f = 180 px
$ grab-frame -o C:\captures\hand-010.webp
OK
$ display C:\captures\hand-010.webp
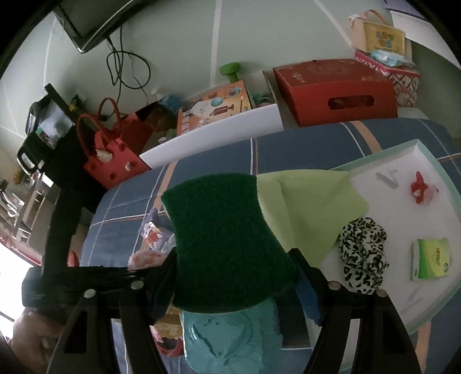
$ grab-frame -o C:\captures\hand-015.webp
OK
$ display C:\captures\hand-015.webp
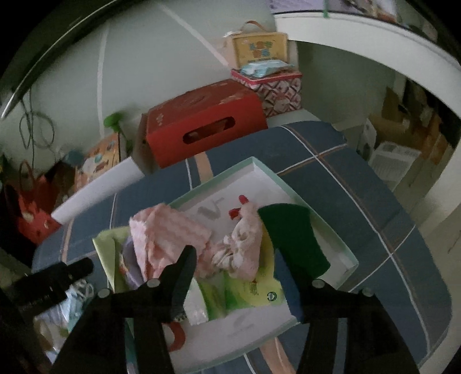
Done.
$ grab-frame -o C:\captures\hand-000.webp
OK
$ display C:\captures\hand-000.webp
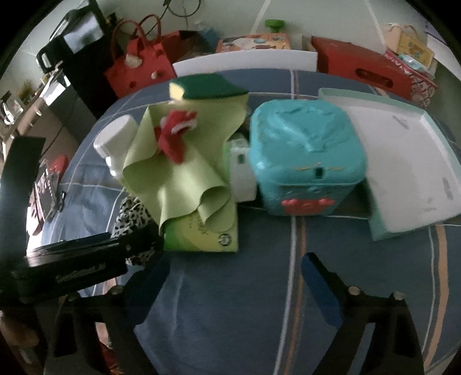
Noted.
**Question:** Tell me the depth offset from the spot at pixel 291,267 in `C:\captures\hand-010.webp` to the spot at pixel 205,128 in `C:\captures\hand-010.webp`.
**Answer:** About 29 centimeters.

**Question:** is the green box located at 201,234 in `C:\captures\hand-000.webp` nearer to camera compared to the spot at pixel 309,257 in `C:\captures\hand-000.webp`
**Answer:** nope

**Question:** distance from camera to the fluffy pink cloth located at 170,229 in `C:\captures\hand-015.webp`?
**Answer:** It's 22 centimeters away.

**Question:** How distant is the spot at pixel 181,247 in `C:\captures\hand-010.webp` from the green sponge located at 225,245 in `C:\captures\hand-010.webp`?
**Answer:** Around 3 centimeters, point to point.

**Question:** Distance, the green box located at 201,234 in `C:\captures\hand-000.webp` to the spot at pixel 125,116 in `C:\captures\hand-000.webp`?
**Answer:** About 14 centimeters, straight-line.

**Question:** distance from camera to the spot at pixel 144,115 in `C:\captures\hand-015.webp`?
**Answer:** Estimated at 55 centimeters.

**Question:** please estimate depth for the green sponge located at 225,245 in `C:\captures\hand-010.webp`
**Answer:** The depth is 10 centimeters.

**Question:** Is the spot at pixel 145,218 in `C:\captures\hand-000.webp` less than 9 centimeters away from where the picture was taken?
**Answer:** nope

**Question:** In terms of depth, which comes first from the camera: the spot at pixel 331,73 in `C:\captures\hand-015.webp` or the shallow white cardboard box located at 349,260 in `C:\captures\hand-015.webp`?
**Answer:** Looks like the shallow white cardboard box located at 349,260 in `C:\captures\hand-015.webp`.

